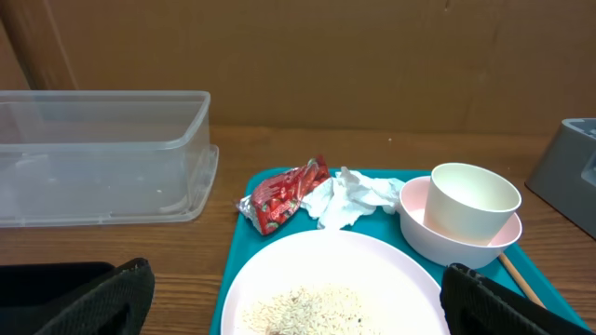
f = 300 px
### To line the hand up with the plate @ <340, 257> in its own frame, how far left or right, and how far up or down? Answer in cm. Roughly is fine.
Right 4 cm and down 14 cm

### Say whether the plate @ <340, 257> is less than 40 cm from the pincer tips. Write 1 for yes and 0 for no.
1

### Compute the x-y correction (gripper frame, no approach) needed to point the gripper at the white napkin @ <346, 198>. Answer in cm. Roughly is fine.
Right 6 cm and down 12 cm

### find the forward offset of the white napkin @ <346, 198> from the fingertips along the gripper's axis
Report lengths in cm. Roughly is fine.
About 24 cm

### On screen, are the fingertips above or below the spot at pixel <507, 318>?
Above

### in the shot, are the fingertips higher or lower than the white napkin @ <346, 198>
Lower

